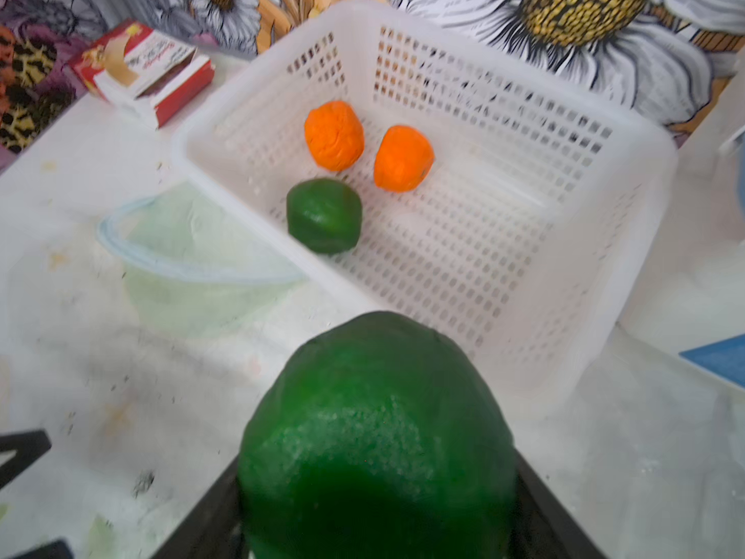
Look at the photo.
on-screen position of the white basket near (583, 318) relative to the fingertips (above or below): above
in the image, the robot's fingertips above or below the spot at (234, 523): above
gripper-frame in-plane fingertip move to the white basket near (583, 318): right: 12.8 centimeters; down: 3.6 centimeters
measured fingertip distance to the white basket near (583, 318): 17.7 centimeters
